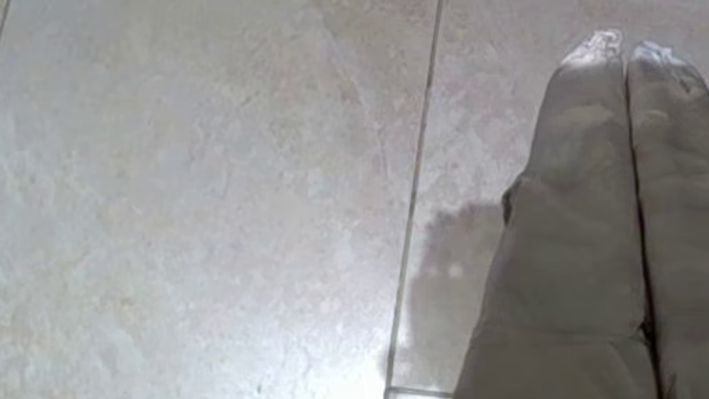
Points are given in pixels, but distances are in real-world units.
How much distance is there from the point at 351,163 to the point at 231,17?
14.8 cm

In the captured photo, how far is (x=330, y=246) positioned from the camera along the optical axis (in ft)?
2.207

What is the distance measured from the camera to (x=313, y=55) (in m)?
0.700

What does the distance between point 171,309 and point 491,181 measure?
0.792 feet

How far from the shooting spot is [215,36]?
2.348 feet

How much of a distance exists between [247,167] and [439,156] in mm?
139

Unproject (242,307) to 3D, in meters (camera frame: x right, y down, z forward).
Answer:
(-0.074, 0.073, 0.677)

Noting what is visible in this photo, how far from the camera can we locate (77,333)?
27.50 inches

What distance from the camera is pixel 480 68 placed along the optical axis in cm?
67.5

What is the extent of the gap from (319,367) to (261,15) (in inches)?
10.43

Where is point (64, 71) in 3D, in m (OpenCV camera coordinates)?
(-0.211, -0.099, 0.733)

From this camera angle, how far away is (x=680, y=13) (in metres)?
0.654

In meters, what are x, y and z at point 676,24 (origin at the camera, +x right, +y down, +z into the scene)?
(0.242, -0.133, 0.653)

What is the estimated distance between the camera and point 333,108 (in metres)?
0.690

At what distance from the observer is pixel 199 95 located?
71.0 cm

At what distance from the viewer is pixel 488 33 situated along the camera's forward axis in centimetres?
67.8

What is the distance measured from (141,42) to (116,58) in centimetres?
2.2

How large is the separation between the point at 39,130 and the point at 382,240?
26.8 centimetres
